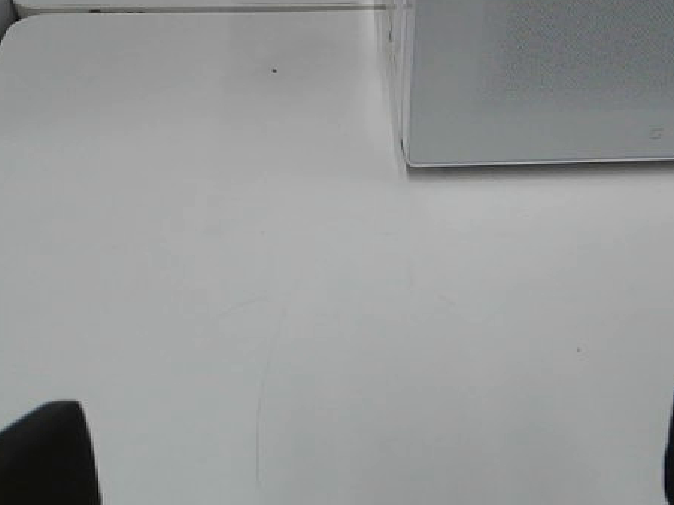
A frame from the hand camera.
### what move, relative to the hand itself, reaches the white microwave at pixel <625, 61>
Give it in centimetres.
16.0 cm to the right, 3.6 cm up, 38.6 cm forward

